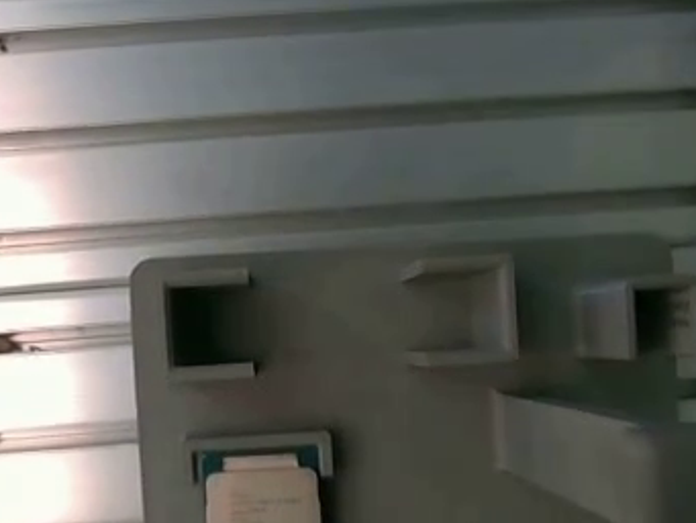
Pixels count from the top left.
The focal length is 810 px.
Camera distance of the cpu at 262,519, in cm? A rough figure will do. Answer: around 30 cm
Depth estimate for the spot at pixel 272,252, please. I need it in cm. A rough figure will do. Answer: around 32 cm
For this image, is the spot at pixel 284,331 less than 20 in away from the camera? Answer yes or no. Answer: yes
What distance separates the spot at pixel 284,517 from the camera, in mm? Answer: around 297 mm
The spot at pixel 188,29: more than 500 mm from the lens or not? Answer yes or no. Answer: no
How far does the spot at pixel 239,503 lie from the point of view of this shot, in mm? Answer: around 295 mm
